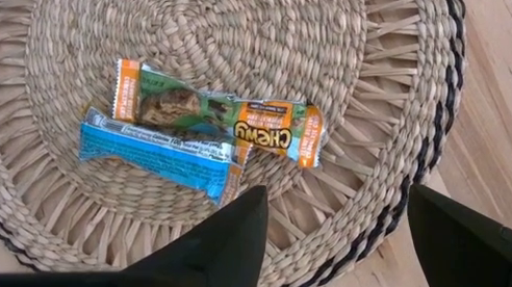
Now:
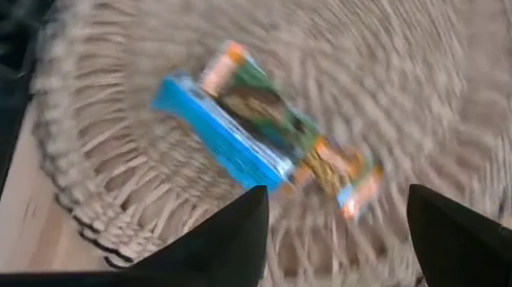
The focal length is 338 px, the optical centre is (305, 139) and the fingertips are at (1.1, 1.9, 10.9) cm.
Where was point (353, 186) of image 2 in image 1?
[296, 136]
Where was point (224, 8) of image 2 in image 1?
[104, 32]
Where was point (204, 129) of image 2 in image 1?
[135, 155]
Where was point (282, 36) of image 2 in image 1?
[169, 30]
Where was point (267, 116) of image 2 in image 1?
[185, 113]
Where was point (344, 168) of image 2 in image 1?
[279, 124]
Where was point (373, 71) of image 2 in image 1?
[268, 17]
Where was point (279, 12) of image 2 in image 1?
[155, 9]
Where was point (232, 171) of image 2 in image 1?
[178, 180]
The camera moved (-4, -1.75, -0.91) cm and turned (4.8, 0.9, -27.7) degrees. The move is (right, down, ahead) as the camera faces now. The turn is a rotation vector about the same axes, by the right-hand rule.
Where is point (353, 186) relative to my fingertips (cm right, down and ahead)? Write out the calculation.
Match in image 1: (296, 136)
Lens distortion: small
Corrected for the turn = (296, 136) rotated by (-4.8, -0.9, 27.7) degrees = (287, 158)
Disparity in x = 287 - 353 = -66 px
Pixels from centre = 287 - 305 = -18 px
Depth = (focal length * move right - pixels from centre * move ahead) / disparity = (338 * (-4) - (-18) * (-0.91)) / (-66) = (-1352 - 16.38) / (-66) = -1368.38 / (-66) = 20.7 cm
Right of the camera = (x - centre x) * depth / focal length = (353 - 305) * 20.7 / 338 = 2.9 cm
Down from the camera = (y - centre y) * depth / focal length = (186 - 139) * 20.7 / 338 = 2.9 cm
From the fingertips = (right, down, depth) - fingertips = (2.9, 2.9, 20.7) - (1.1, 1.9, 10.9) = (1.8, 1.0, 9.8) cm
Would the fingertips close on that exact spot? no
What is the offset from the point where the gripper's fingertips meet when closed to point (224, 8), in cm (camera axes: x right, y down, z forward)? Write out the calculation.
Match in image 1: (104, 32)
Lens distortion: small
Corrected for the turn = (104, 32) rotated by (-4.8, -0.9, 27.7) degrees = (168, -19)
Disparity in x = 168 - 224 = -56 px
Pixels from centre = 168 - 305 = -137 px
Depth = (focal length * move right - pixels from centre * move ahead) / disparity = (338 * (-4) - (-137) * (-0.91)) / (-56) = (-1352 - 124.67) / (-56) = -1476.67 / (-56) = 26.4 cm
Right of the camera = (x - centre x) * depth / focal length = (224 - 305) * 26.4 / 338 = -6.3 cm
Down from the camera = (y - centre y) * depth / focal length = (8 - 139) * 26.4 / 338 = -10.2 cm
From the fingertips = (right, down, depth) - fingertips = (-6.3, -10.2, 26.4) - (1.1, 1.9, 10.9) = (-7.4, -12.1, 15.5) cm
Would the fingertips close on that exact spot? no
